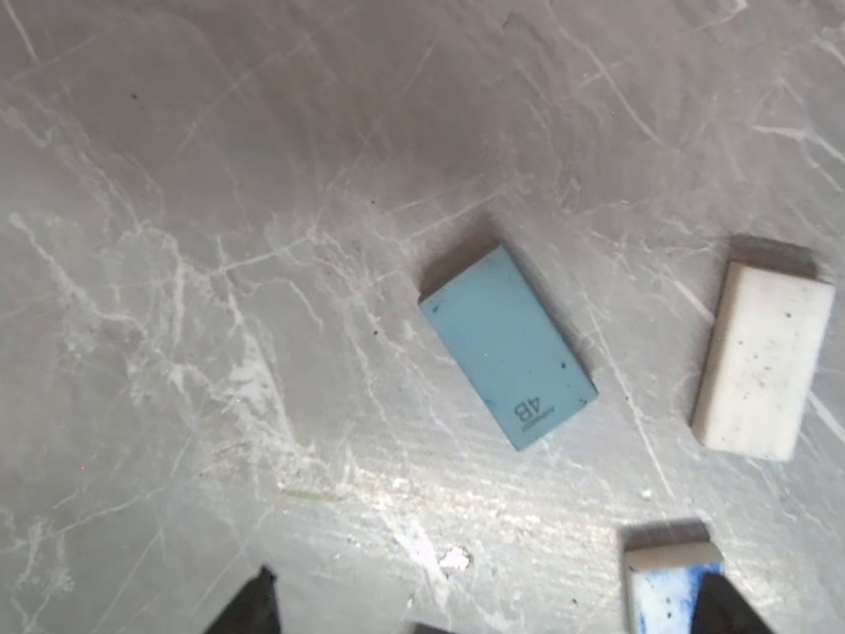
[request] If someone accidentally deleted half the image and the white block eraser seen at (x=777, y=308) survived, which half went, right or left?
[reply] Left.
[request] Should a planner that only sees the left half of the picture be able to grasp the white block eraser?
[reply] No.
